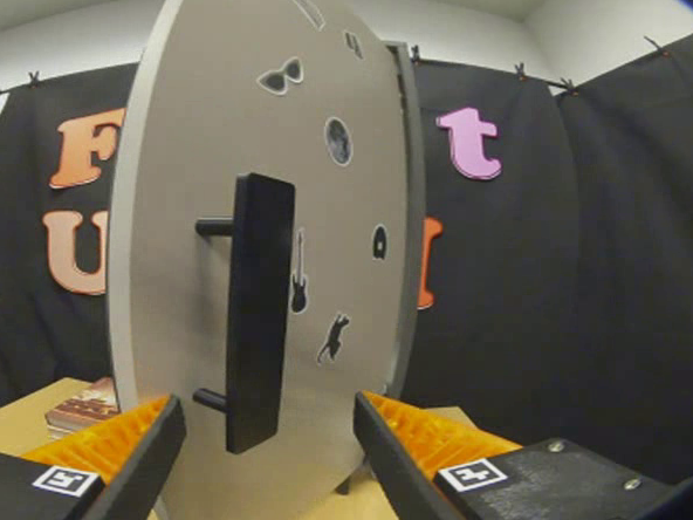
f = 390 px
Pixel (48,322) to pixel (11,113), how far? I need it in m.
0.888 meters
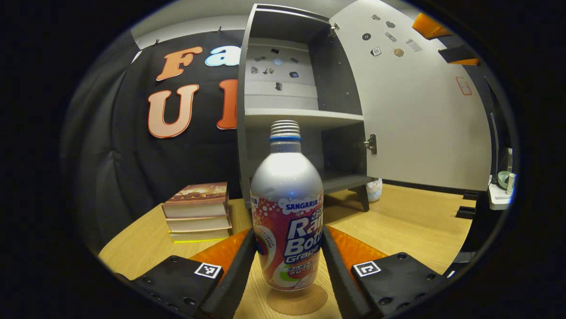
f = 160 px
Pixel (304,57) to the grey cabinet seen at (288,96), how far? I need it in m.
0.316 meters
